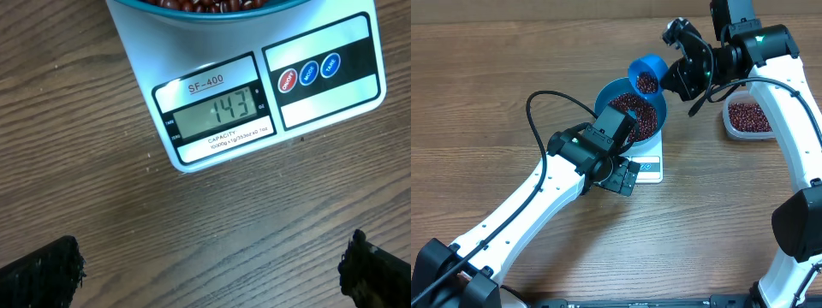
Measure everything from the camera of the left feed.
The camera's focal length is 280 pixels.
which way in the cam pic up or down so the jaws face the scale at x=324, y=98 Up
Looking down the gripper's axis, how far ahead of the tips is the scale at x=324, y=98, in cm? 11.0 cm
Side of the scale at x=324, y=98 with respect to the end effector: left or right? Right
